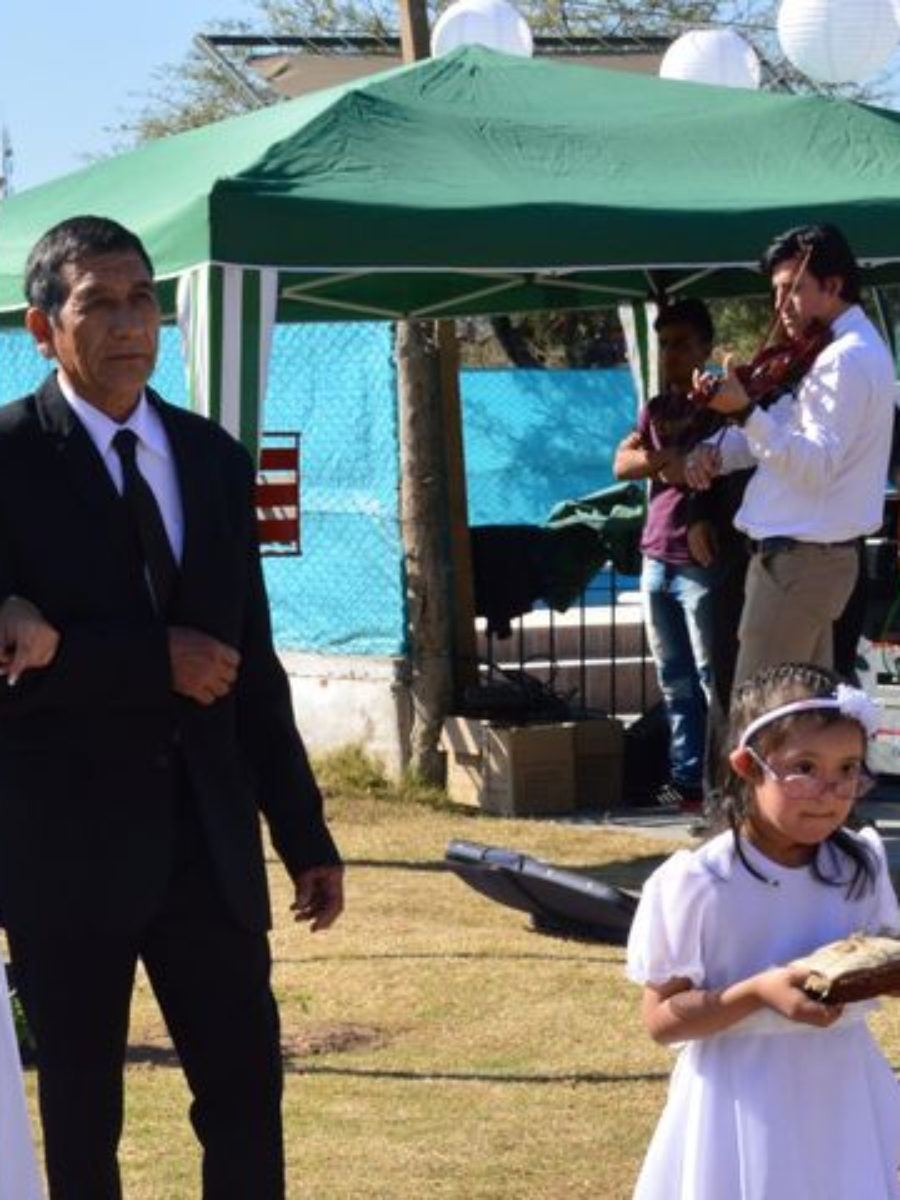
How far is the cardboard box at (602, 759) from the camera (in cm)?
1107.0
